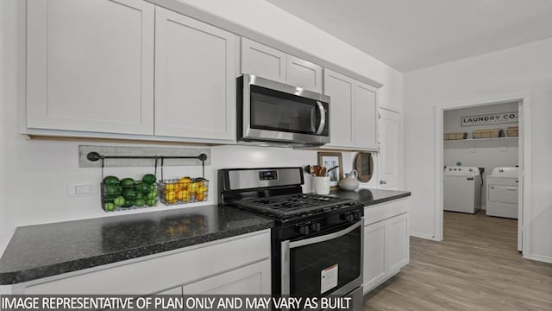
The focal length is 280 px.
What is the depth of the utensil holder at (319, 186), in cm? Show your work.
Edge pixels: (311, 185), (330, 185)
Physical size: about 17.7 cm
Size in pixels = 330 - 311 = 19 px
Depth = focal length * physical size / size in pixels = 280 * 17.7 / 19 = 260.8 cm
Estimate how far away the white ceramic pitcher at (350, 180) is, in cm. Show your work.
Edge pixels: (352, 169), (352, 191)
Physical size: about 22.3 cm
Size in pixels = 191 - 169 = 22 px
Depth = focal length * physical size / size in pixels = 280 * 22.3 / 22 = 283.8 cm
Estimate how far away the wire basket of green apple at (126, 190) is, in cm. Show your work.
Edge pixels: (101, 193), (158, 191)
Physical size: about 32.1 cm
Size in pixels = sqrt((158 - 101)^2 + (193 - 191)^2) = 57 px
Depth = focal length * physical size / size in pixels = 280 * 32.1 / 57 = 157.7 cm
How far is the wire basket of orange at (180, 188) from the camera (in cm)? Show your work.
Edge pixels: (158, 191), (208, 186)
Physical size: about 32.3 cm
Size in pixels = sqrt((208 - 158)^2 + (191 - 186)^2) = 50 px
Depth = focal length * physical size / size in pixels = 280 * 32.3 / 50 = 180.9 cm
